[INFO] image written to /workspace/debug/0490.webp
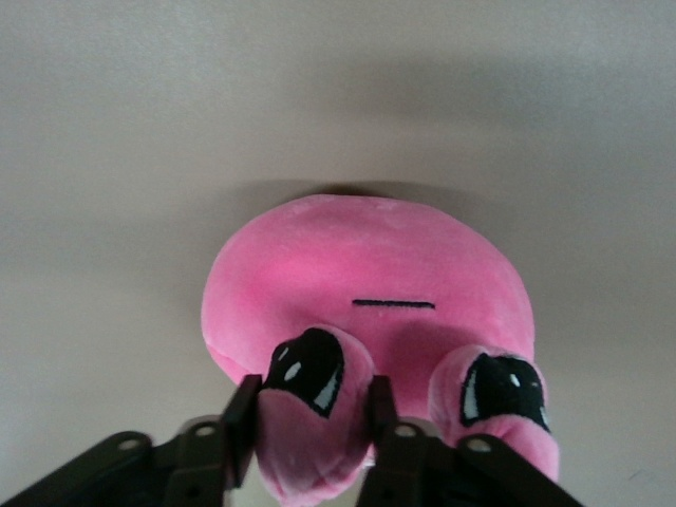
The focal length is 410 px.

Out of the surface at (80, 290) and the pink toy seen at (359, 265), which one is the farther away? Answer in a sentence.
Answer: The surface at (80, 290) is more distant.
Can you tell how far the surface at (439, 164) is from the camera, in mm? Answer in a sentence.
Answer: The depth is 275 millimeters.
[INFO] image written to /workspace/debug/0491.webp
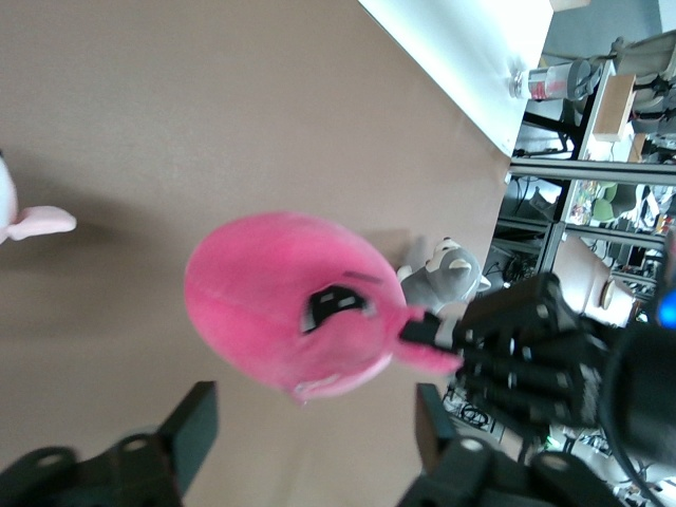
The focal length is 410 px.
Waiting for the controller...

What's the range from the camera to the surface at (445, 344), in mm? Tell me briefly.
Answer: Depth: 296 millimeters.
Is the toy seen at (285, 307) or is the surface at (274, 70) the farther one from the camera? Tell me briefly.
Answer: Looks like the surface at (274, 70).
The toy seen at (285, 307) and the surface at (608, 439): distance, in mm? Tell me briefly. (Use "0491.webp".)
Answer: Just about 227 millimeters.
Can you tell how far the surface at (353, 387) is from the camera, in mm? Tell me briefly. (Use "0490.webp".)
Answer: Approximately 139 millimeters.
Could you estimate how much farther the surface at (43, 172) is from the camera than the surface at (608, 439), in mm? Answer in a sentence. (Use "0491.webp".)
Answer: The surface at (43, 172) is 167 millimeters farther back.
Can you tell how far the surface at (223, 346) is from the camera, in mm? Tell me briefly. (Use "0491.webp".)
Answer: 328 millimeters.
